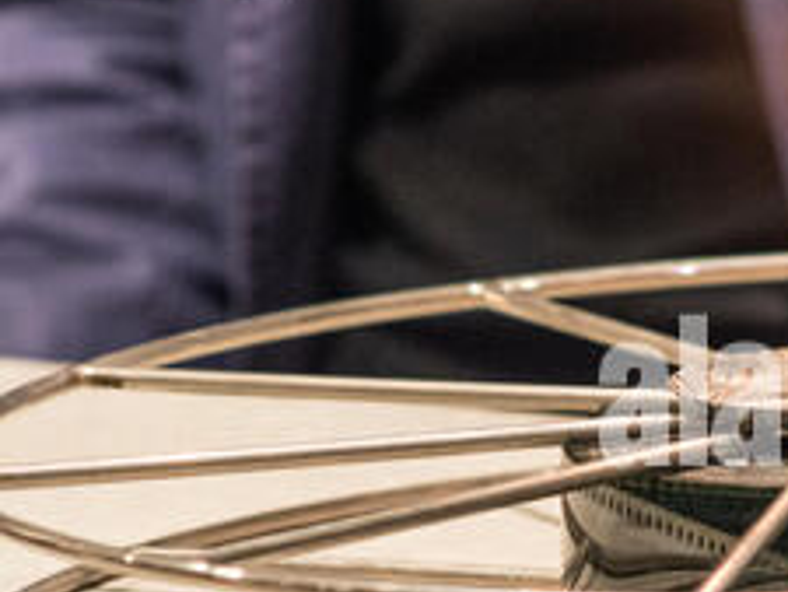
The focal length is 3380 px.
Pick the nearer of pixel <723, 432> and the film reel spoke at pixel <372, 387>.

pixel <723, 432>

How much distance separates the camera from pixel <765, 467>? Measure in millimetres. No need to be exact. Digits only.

630

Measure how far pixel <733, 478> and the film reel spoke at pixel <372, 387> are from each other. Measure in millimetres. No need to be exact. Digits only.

146

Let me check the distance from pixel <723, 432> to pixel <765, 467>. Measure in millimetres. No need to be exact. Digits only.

15

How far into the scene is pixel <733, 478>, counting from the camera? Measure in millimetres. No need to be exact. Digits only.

627

